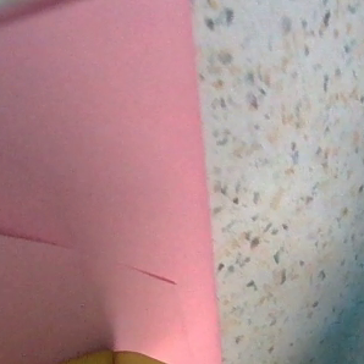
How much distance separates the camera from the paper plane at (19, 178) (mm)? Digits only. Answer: 61
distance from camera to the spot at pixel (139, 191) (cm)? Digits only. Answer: 7.8
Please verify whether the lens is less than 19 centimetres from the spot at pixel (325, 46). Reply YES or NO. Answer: YES
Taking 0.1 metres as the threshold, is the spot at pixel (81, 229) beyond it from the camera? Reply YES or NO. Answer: NO
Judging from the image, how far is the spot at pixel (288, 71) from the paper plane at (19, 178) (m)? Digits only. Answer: 0.063
